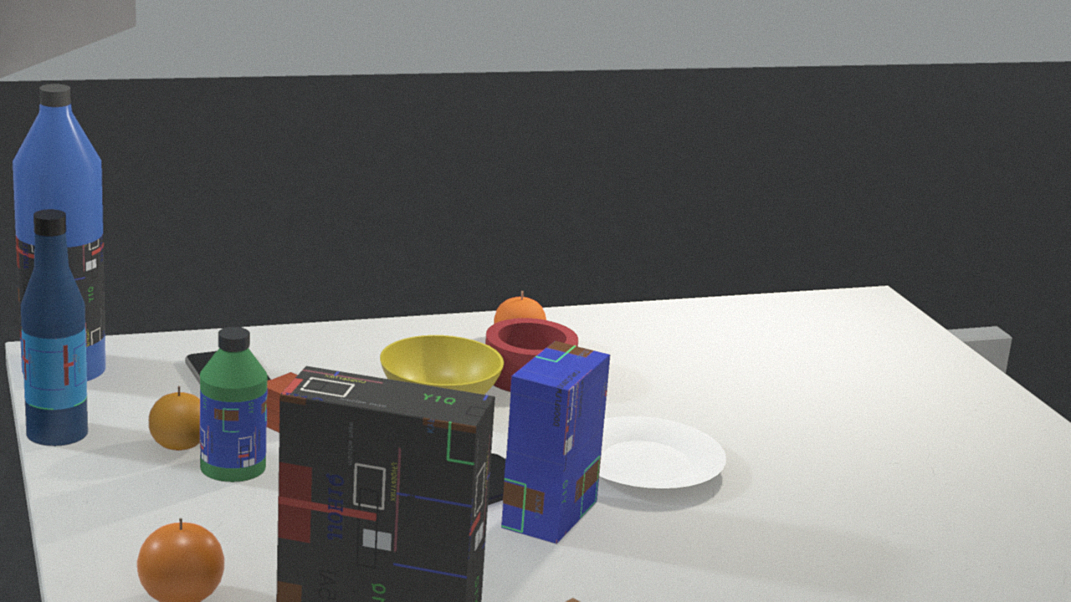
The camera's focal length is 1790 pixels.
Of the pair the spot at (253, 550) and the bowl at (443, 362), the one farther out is the bowl at (443, 362).
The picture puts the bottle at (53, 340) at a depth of 1.71 meters.
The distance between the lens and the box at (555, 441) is 1.61 meters.
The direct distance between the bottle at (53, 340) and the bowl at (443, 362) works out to 0.44 meters.
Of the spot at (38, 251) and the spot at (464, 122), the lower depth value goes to the spot at (38, 251).
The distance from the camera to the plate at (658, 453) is 1.82 meters.
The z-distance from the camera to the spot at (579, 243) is 4.90 meters.
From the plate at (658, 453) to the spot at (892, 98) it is 4.99 meters.
